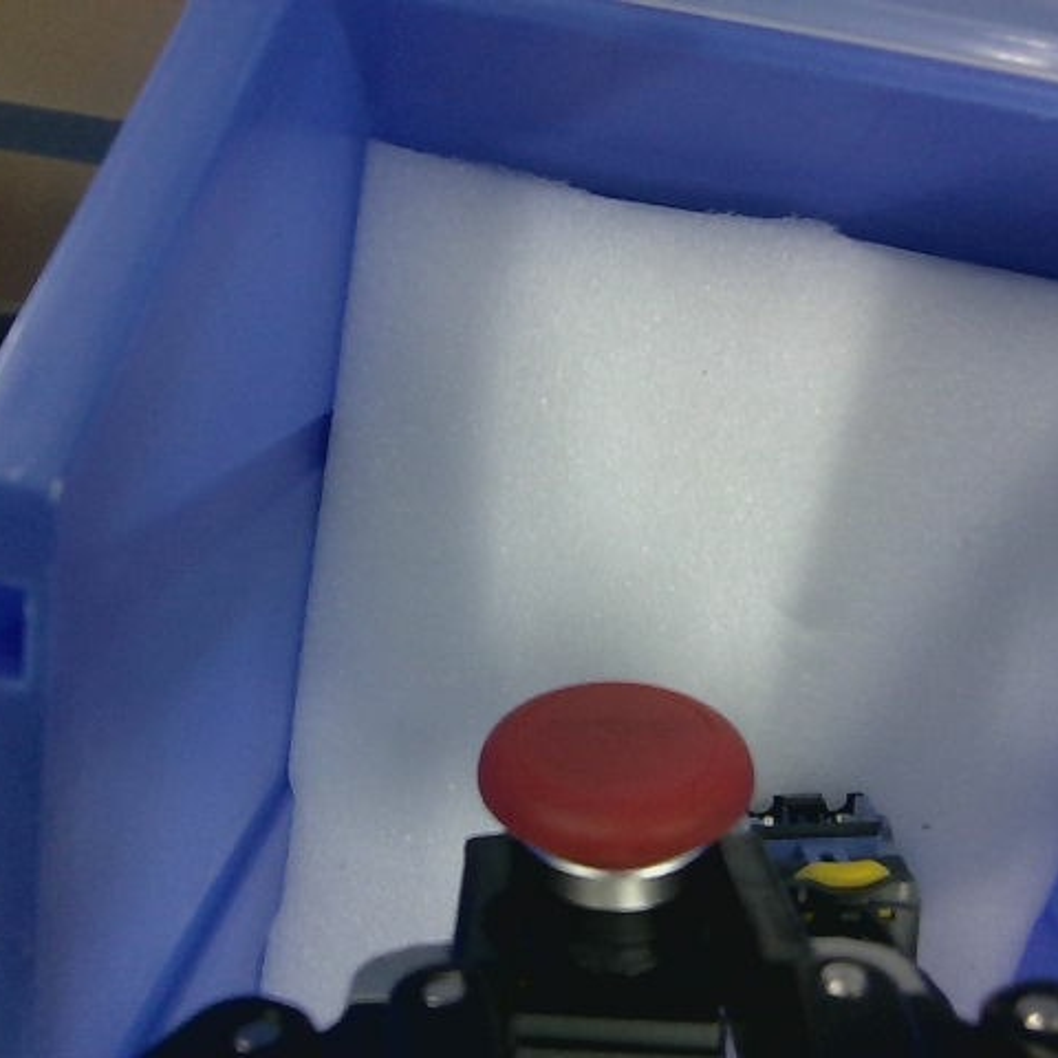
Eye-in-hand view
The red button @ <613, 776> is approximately 1.6 inches in width.
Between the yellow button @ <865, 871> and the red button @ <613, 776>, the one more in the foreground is the red button.
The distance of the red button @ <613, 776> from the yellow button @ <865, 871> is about 2.7 inches.
